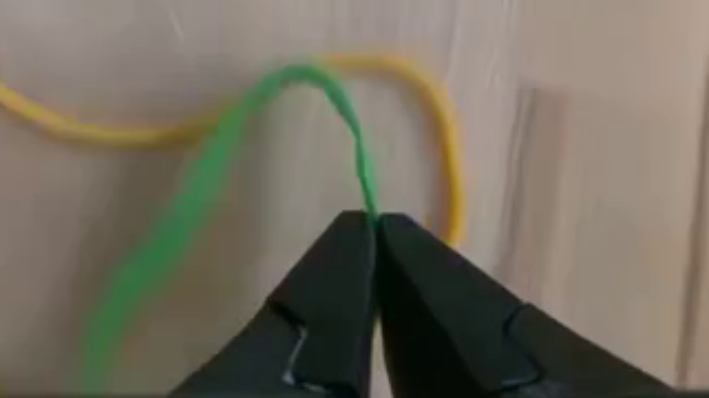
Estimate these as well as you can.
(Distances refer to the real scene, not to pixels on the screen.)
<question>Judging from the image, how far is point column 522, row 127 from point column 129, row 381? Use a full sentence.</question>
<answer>Point column 522, row 127 and point column 129, row 381 are 0.080 meters apart.</answer>
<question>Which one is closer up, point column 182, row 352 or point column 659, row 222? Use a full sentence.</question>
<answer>Looking at point column 182, row 352 and point column 659, row 222, what sits nearer the lens is point column 182, row 352.</answer>
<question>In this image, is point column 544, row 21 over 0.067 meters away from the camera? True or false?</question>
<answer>True.</answer>
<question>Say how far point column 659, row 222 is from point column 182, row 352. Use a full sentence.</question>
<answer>Measured in 3D, the distance from point column 659, row 222 to point column 182, row 352 is 0.094 meters.</answer>
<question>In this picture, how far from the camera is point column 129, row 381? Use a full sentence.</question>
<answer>From the viewpoint of this photo, point column 129, row 381 is 0.111 meters away.</answer>
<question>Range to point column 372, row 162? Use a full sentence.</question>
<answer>The camera depth at point column 372, row 162 is 0.123 meters.</answer>
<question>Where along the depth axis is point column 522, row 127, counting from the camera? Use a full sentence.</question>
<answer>Relative to the camera, point column 522, row 127 sits at a depth of 0.133 meters.</answer>
